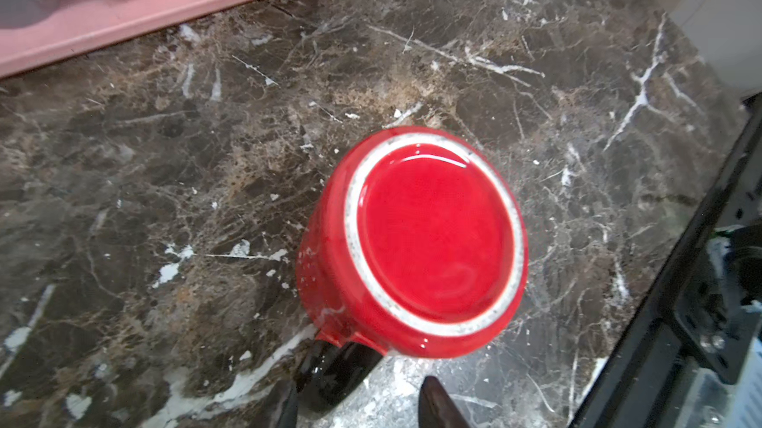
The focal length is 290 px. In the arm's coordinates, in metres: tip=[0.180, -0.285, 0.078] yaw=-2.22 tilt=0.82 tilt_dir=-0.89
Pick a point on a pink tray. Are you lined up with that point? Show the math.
Pink tray: at (105, 14)
Where the gripper would land, going straight down: (324, 376)
Offset right in the image ≈ -0.140 m
Offset up in the image ≈ 0.194 m
Image right, in the arm's axes = (cos(yaw), sin(yaw)) = (cos(-2.22), sin(-2.22)) = (-0.605, -0.797)
Image up, in the arm's axes = (-sin(yaw), cos(yaw)) = (0.797, -0.605)
Move = offset right × image right + offset up × image up = -0.140 × (-0.605, -0.797) + 0.194 × (0.797, -0.605) = (0.239, -0.006) m
New position = tip + move = (0.180, -0.285) + (0.239, -0.006) = (0.419, -0.291) m
Length of the move = √(0.239² + (-0.006)²) = 0.239 m
Lined up (within 0.02 m)? 0.239 ≥ 0.02, so no
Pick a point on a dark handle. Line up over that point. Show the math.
Dark handle: at (320, 392)
Where the gripper would land, going straight down: (324, 376)
Offset right in the image ≈ -0.001 m
Offset up in the image ≈ -0.007 m
Image right, in the arm's axes = (cos(yaw), sin(yaw)) = (cos(-2.22), sin(-2.22)) = (-0.605, -0.797)
Image up, in the arm's axes = (-sin(yaw), cos(yaw)) = (0.797, -0.605)
Move = offset right × image right + offset up × image up = -0.001 × (-0.605, -0.797) + (-0.007) × (0.797, -0.605) = (-0.005, 0.005) m
New position = tip + move = (0.180, -0.285) + (-0.005, 0.005) = (0.175, -0.280) m
Length of the move = √((-0.005)² + 0.005²) = 0.007 m
Already lined up (within 0.02 m)? 0.007 < 0.02, so yes
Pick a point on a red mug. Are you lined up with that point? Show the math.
Red mug: at (413, 258)
Where the gripper would land, going straight down: (324, 376)
Offset right in the image ≈ 0.019 m
Offset up in the image ≈ 0.042 m
Image right, in the arm's axes = (cos(yaw), sin(yaw)) = (cos(-2.22), sin(-2.22)) = (-0.605, -0.797)
Image up, in the arm's axes = (-sin(yaw), cos(yaw)) = (0.797, -0.605)
Move = offset right × image right + offset up × image up = 0.019 × (-0.605, -0.797) + 0.042 × (0.797, -0.605) = (0.022, -0.041) m
New position = tip + move = (0.180, -0.285) + (0.022, -0.041) = (0.202, -0.326) m
Length of the move = √(0.022² + (-0.041)²) = 0.047 m
Lined up (within 0.02 m)? 0.047 ≥ 0.02, so no
